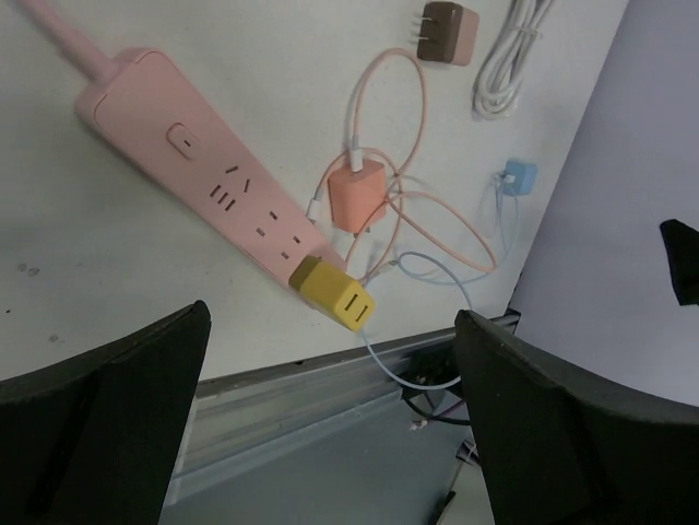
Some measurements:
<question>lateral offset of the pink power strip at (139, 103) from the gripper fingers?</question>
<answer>8.4cm left or so.</answer>
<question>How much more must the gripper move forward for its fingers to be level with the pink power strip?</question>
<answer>Around 8.6cm to go.</answer>
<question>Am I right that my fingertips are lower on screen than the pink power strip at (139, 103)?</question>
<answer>Yes.</answer>
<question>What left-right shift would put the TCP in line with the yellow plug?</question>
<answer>Estimate: 1.2cm left.</answer>
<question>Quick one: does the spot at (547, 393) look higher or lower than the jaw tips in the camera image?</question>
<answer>In the camera image, the spot at (547, 393) appears lower than the jaw tips.</answer>
